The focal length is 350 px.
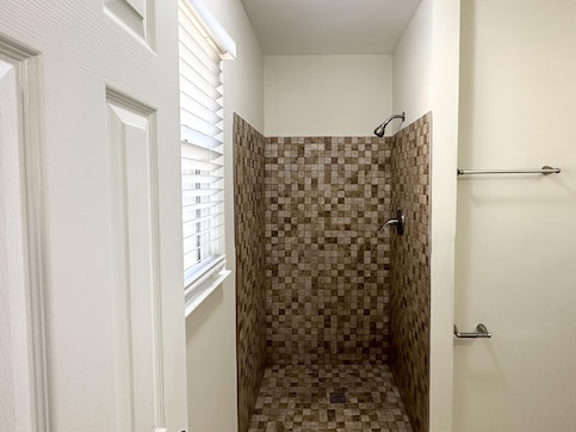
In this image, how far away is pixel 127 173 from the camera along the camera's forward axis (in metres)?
0.50

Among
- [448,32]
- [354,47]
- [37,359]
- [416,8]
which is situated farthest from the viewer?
[354,47]

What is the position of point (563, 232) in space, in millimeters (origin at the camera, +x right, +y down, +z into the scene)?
(1358, 78, 1598)

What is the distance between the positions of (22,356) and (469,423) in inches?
79.6

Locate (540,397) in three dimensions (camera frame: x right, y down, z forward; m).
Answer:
(1.27, 0.91, 1.69)

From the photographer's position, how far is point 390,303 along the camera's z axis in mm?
2520

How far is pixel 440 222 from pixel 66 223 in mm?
1526

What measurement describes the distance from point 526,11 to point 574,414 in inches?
79.0

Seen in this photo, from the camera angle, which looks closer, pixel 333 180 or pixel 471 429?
pixel 471 429

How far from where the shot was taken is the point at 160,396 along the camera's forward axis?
0.62m

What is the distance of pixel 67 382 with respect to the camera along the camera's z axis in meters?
0.38

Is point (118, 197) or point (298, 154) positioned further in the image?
point (298, 154)

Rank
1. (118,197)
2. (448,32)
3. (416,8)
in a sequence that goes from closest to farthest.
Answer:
1. (118,197)
2. (448,32)
3. (416,8)

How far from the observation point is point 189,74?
1.13 m

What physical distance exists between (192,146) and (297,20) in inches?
49.3

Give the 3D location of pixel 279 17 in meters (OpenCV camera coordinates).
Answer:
(-0.04, -1.12, 1.88)

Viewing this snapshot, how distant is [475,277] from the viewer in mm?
1661

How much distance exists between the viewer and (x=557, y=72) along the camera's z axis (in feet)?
4.98

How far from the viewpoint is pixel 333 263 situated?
102 inches

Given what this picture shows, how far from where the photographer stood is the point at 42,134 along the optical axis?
339 millimetres

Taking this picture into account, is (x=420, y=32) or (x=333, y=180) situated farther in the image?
(x=333, y=180)

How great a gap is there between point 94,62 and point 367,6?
174 cm

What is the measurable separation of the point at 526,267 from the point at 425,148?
2.55ft
